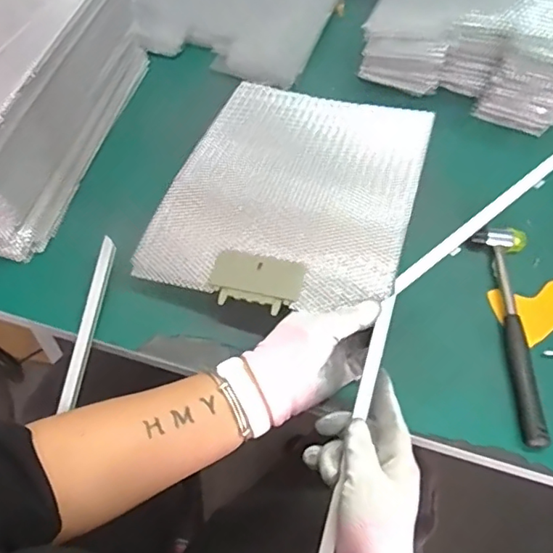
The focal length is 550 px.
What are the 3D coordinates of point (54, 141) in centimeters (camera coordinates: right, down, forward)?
(-22.5, -13.6, 55.9)

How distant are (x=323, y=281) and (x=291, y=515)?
277mm

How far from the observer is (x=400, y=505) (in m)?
0.413

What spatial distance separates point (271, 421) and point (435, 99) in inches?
20.04

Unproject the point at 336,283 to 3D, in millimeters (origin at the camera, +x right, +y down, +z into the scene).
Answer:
(55, 7, 518)

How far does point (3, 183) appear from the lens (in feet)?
1.587

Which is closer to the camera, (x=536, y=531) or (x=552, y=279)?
(x=552, y=279)

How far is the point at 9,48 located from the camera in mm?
501

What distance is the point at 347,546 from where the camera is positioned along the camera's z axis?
41.0cm

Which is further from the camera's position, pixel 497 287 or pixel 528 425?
pixel 497 287

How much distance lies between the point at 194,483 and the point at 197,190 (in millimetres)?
360

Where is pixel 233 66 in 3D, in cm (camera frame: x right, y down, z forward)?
(-5.7, -27.3, 73.5)

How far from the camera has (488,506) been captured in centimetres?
123.1

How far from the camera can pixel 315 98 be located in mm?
720

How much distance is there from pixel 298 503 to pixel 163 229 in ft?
1.103

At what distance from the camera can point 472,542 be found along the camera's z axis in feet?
3.998

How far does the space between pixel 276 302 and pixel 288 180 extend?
0.494 ft

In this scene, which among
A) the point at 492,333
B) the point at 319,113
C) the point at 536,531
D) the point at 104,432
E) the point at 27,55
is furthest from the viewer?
the point at 536,531

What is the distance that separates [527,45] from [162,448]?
21.49 inches

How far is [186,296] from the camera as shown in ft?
1.831

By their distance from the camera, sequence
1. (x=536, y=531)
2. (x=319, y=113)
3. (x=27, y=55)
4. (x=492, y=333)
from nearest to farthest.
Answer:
(x=27, y=55) < (x=492, y=333) < (x=319, y=113) < (x=536, y=531)

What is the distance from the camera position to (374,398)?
471 mm

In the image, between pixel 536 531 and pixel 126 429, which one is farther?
pixel 536 531
